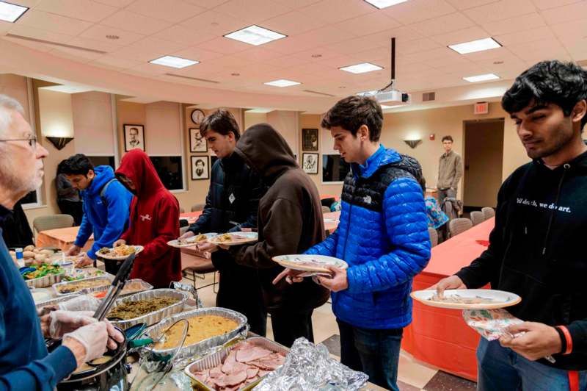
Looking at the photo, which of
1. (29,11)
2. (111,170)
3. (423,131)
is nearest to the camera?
(111,170)

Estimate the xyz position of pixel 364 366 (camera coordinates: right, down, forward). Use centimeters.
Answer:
(25, 61, 131)

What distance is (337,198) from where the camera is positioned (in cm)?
738

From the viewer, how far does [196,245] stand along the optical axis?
1.85 meters

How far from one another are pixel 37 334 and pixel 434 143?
9.64 meters

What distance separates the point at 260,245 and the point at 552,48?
549 cm

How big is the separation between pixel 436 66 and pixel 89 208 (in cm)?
552

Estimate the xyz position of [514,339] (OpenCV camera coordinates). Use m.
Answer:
(0.52, 0.34, 0.87)

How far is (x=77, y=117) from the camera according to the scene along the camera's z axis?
6648 mm

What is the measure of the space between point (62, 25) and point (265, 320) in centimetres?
382

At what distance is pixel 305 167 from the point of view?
996cm

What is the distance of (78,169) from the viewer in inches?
92.9

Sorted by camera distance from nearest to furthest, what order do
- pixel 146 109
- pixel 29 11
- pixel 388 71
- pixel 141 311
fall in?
1. pixel 141 311
2. pixel 29 11
3. pixel 388 71
4. pixel 146 109

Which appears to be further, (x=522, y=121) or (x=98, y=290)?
(x=98, y=290)

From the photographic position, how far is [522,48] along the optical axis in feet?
16.4

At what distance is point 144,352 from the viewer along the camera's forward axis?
111cm

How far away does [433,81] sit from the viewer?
7270 mm

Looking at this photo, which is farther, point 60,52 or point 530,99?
point 60,52

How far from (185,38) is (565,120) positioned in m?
4.31

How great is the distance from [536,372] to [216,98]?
7585 millimetres

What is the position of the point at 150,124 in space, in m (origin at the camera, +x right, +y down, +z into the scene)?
(-2.99, -1.48, 7.69)

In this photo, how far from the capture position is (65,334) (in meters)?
0.90

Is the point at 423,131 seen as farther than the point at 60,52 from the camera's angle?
Yes
